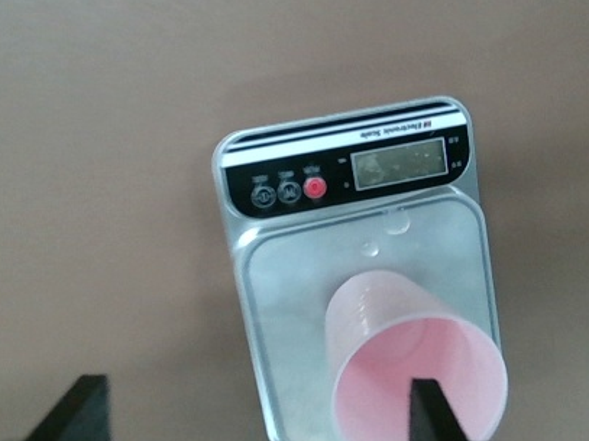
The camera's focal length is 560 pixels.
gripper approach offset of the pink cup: 155 millimetres
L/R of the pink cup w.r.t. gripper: right
